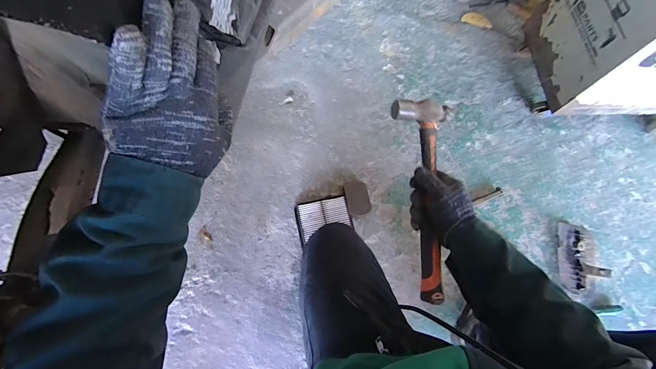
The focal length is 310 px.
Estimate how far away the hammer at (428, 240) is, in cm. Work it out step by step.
Opposite edges: (426, 98), (425, 301)
Physical size across the line of sight ≈ 33.8 cm
Size in the image = √((426 − 425)² + (301 − 98)²) = 203 px
Depth = focal length × physical size ÷ size in the image = 310 × 33.8 ÷ 203 = 51.6 cm
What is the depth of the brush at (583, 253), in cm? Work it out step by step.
Opposite edges: (577, 225), (577, 293)
Physical size across the line of sight ≈ 19.9 cm
Size in the image = 293 − 225 = 68 px
Depth = focal length × physical size ÷ size in the image = 310 × 19.9 ÷ 68 = 90.7 cm
